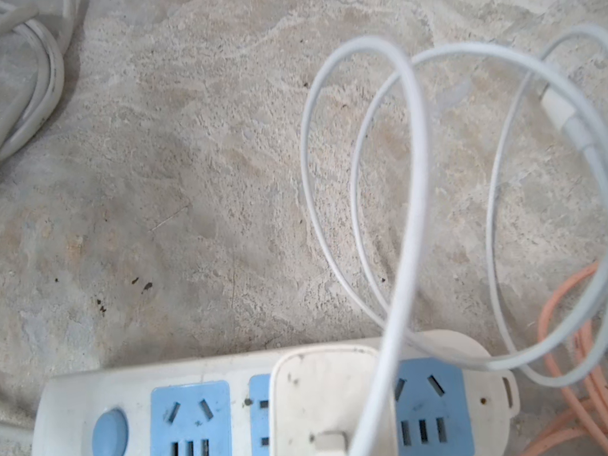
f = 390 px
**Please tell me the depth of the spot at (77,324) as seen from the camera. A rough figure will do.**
around 21 centimetres

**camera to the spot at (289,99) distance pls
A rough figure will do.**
around 22 centimetres

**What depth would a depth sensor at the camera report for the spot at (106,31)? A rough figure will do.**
around 27 centimetres

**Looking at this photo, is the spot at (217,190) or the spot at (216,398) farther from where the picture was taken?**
the spot at (217,190)

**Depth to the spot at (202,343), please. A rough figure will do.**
around 19 centimetres

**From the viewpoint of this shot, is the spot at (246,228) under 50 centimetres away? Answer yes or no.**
yes

